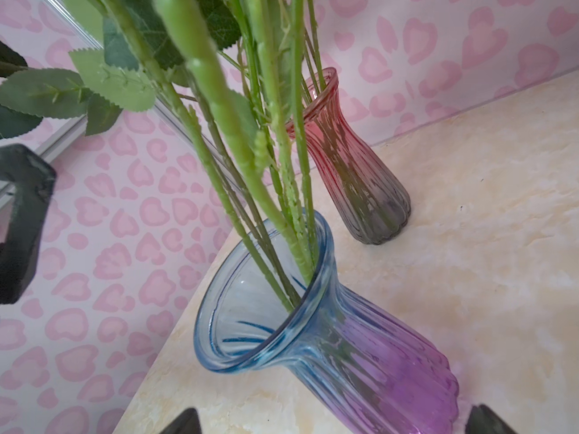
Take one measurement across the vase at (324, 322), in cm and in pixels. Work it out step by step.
True span ~ 21.8 cm
Edges: (218, 268), (458, 390)
Apparent span = sqrt((458 - 218)**2 + (390 - 268)**2) = 269 px
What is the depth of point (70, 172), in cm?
66.2
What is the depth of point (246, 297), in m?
0.204
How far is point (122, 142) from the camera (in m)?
0.740
